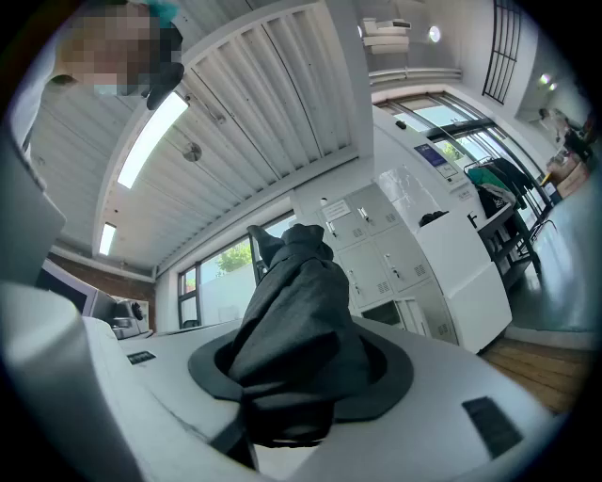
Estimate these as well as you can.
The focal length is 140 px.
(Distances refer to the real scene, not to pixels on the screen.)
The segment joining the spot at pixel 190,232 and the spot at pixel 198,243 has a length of 0.9 ft.
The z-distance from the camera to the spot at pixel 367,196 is 3.7 ft.
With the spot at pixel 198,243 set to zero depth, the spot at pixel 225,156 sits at -2.9 ft.
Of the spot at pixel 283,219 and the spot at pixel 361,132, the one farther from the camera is the spot at pixel 283,219.
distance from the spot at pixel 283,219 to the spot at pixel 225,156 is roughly 4.2 ft
